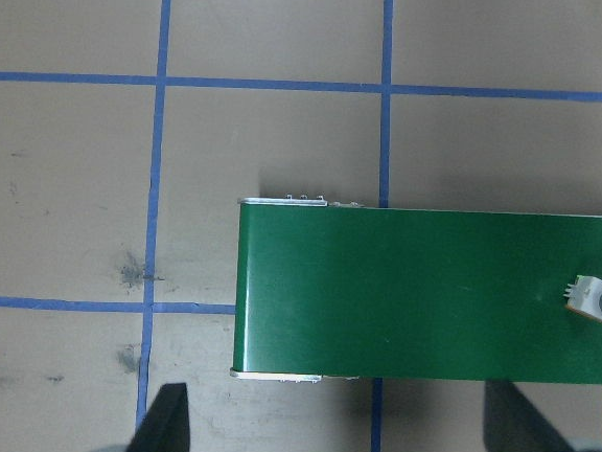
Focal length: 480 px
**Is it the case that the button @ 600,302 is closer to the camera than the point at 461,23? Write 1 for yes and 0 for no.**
1

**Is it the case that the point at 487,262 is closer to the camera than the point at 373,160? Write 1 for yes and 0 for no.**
1

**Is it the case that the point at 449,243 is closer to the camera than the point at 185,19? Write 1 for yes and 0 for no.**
1

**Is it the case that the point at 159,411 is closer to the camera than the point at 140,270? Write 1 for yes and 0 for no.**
1

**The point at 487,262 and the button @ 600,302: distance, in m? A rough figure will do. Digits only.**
0.09

